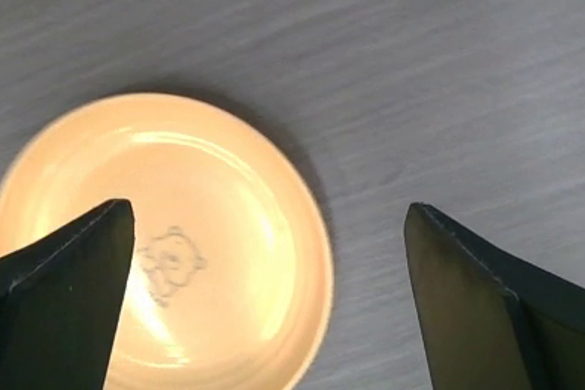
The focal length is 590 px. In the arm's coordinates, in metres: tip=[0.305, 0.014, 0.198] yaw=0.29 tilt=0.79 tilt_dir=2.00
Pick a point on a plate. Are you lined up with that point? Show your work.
Plate: pixel (226, 305)
Spot straight below the gripper: (317, 145)
Error right in the picture ≈ -0.052 m
Error up in the picture ≈ -0.093 m
Picture right, in the arm's axes = (cos(yaw), sin(yaw)) = (cos(0.29), sin(0.29)) = (0.958, 0.286)
Picture up, in the arm's axes = (-sin(yaw), cos(yaw)) = (-0.286, 0.958)
Move = error right × picture right + error up × picture up = -0.052 × (0.958, 0.286) + (-0.093) × (-0.286, 0.958) = (-0.023, -0.104) m
New position = tip + move = (0.305, 0.014) + (-0.023, -0.104) = (0.282, -0.090) m
Distance to move = √((-0.023)² + (-0.104)²) = 0.107 m
Lined up (within 0.02 m)? 0.107 ≥ 0.02, so no
